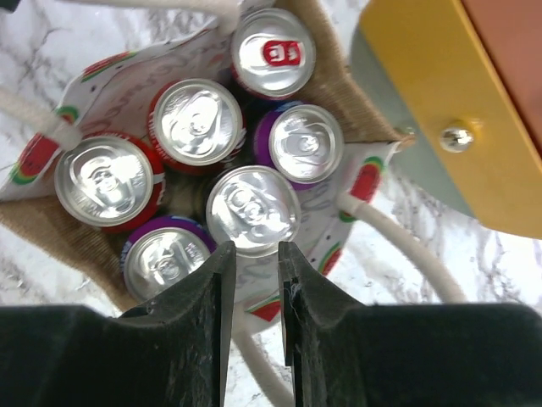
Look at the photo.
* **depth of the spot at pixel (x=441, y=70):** 22.2 cm
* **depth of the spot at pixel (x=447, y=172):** 29.2 cm
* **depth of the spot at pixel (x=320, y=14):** 18.7 cm
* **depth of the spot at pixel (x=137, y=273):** 20.6 cm
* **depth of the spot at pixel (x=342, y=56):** 19.5 cm
